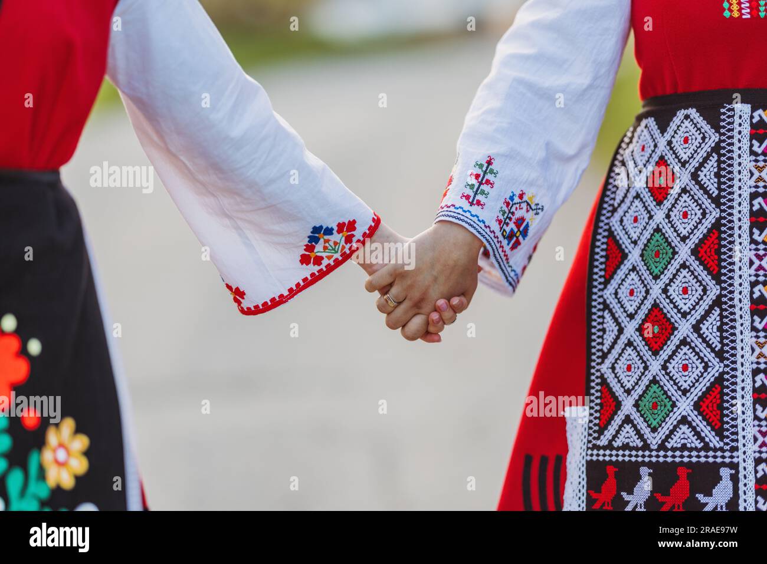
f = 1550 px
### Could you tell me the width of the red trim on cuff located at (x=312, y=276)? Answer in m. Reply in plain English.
0.01 m wide.

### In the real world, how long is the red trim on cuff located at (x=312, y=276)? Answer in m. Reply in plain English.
Best guess, 0.17 m.

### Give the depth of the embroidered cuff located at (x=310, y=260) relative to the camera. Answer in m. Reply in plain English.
Somewhere near 1.58 m.

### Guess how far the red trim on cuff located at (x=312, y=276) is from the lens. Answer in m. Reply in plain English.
It's 1.59 m away.

